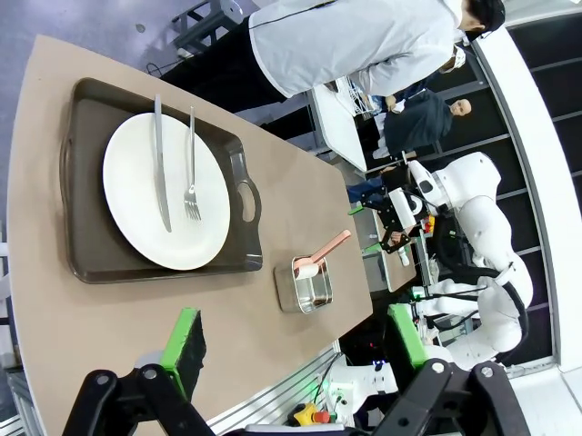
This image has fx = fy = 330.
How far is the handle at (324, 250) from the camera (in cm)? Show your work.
True size ≈ 10.8 cm
Edge pixels: (311, 261), (348, 231)
Apparent size = √((348 − 311)² + (261 − 231)²) = 48 px
Distance = focal length × true size ÷ apparent size = 330 × 10.8 ÷ 48 = 74.3 cm
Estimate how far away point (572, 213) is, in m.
2.96
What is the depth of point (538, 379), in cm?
307.4
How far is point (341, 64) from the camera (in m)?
0.97
